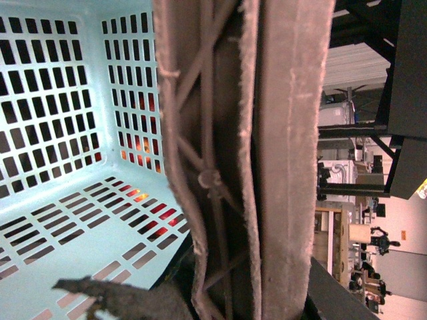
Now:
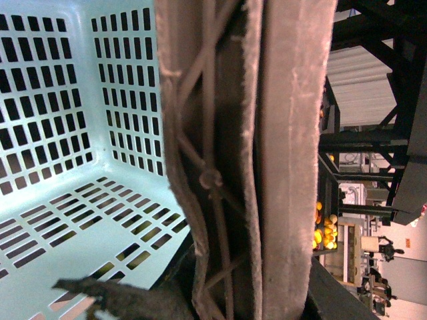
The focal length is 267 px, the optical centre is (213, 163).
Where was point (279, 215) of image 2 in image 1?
moved
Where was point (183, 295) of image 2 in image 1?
on the gripper
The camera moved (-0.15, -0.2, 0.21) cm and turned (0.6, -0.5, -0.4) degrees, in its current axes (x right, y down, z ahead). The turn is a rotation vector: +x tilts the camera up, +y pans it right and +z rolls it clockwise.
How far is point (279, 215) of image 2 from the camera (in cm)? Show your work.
Same point in image 1: it moved, so can't triangulate
Estimated depth ≈ 7.4 cm
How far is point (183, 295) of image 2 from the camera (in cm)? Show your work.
Same point in image 1: it moves with the camera, so can't triangulate
Estimated depth ≈ 7.0 cm
